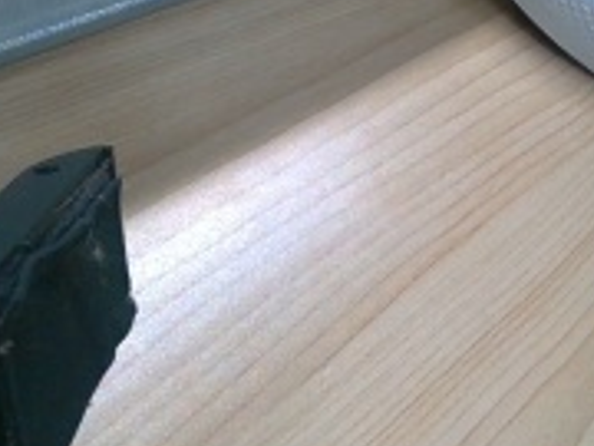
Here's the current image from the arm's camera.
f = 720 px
<question>Report the depth value at pixel (496, 28). (Unit: cm) A rough figure will do. Reply in plain English.</question>
<answer>About 29 cm.</answer>
<question>More than 40 cm between the camera and pixel (483, 374)? Answer yes or no.</question>
<answer>No</answer>
<question>Estimate how far from the lens pixel (229, 427) is. (Unit: cm) A rough figure will do. Reply in plain English.</question>
<answer>Estimated at 18 cm.</answer>
<question>Camera-to-pixel (282, 223) range, in cm? A rough figure will do. Reply in plain English.</question>
<answer>About 22 cm from the camera.</answer>
